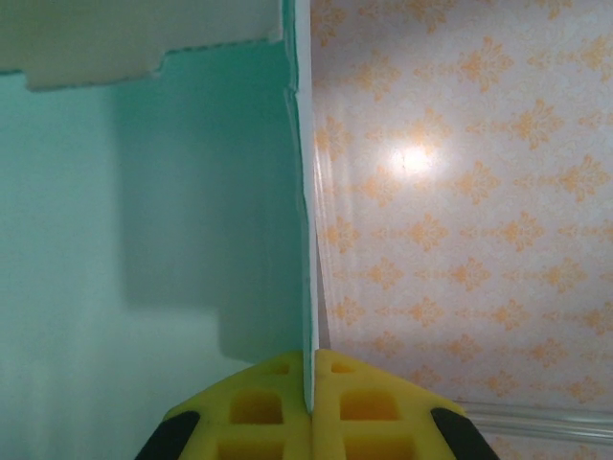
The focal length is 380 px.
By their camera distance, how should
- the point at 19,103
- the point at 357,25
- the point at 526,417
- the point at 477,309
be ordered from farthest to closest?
the point at 526,417 → the point at 477,309 → the point at 357,25 → the point at 19,103

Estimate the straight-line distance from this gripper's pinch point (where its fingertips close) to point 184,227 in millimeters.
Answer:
54

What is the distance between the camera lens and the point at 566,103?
16.76 inches

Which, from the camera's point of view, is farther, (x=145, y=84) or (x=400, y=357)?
(x=400, y=357)

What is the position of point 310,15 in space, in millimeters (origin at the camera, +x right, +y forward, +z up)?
(1, 435, 247)

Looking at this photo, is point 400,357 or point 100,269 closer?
point 100,269

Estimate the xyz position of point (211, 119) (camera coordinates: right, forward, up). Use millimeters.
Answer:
(-29, 110, 32)

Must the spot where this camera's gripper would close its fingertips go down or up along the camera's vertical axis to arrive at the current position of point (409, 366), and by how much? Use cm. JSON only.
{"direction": "down", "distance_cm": 20.8}

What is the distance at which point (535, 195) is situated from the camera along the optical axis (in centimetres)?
47.8

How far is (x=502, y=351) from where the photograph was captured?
59.6 centimetres

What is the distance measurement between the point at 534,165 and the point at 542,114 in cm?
6.2

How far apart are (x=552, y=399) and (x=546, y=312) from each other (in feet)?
0.59

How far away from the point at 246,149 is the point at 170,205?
2.8 cm

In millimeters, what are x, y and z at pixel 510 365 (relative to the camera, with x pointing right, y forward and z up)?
(325, 605, -226)

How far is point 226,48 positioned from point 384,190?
0.43 meters

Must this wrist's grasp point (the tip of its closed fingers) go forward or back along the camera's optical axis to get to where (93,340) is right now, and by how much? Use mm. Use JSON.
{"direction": "forward", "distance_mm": 20}

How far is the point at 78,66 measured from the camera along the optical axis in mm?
107

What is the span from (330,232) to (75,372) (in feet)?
1.51

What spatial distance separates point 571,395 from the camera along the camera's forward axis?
606 millimetres

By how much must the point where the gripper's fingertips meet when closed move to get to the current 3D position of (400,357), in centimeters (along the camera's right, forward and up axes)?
(15.6, 55.0, -19.1)

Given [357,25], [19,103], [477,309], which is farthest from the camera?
[477,309]

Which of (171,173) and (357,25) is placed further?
(357,25)

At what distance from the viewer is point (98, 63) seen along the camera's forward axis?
0.11m

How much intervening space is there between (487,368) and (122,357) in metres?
0.64

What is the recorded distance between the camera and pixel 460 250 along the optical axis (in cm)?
53.3

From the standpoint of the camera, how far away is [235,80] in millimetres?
108

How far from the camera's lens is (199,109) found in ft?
0.36
